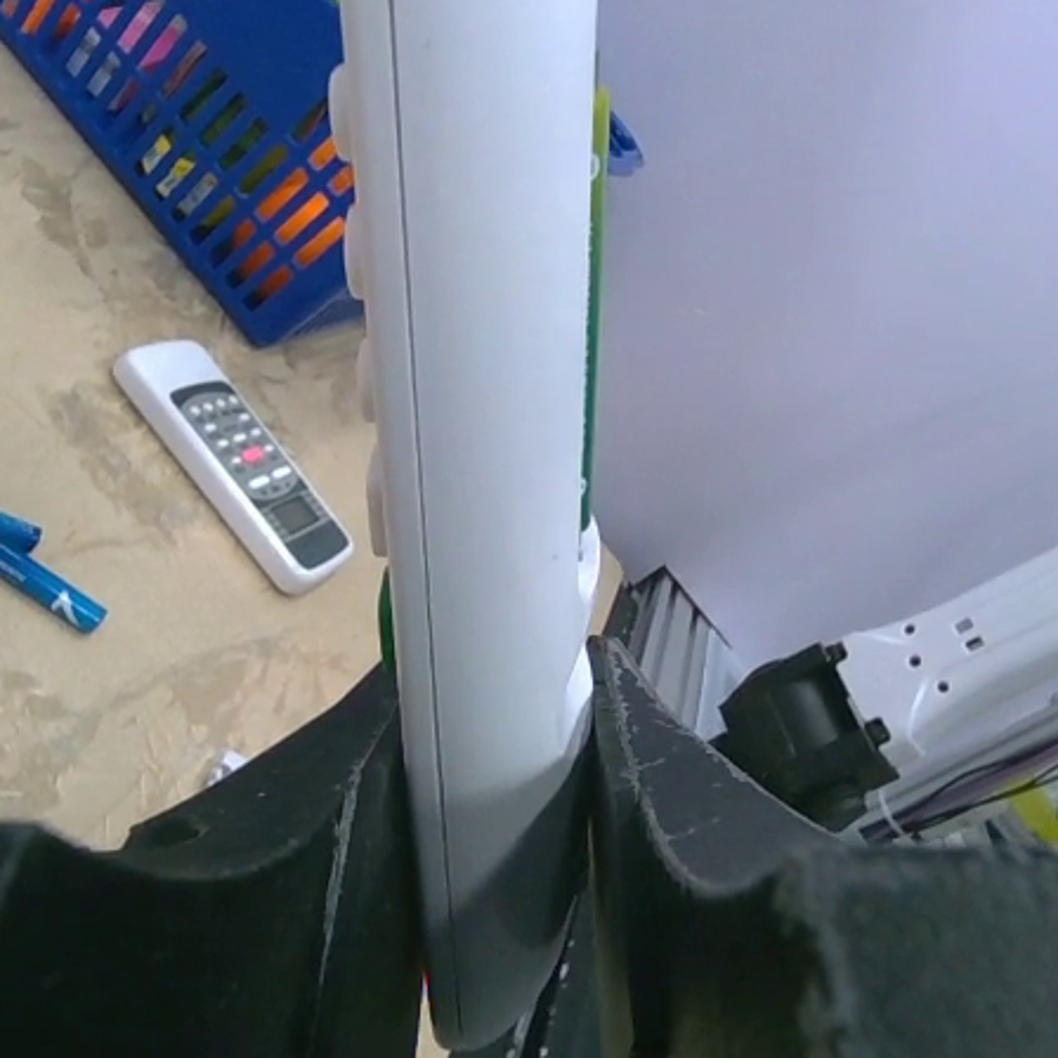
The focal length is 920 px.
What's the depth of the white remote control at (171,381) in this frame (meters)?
about 0.415m
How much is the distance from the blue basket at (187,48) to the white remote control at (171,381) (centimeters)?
about 17.7cm
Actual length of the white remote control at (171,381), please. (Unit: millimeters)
about 135mm
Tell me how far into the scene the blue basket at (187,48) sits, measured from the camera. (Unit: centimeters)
about 45.6cm
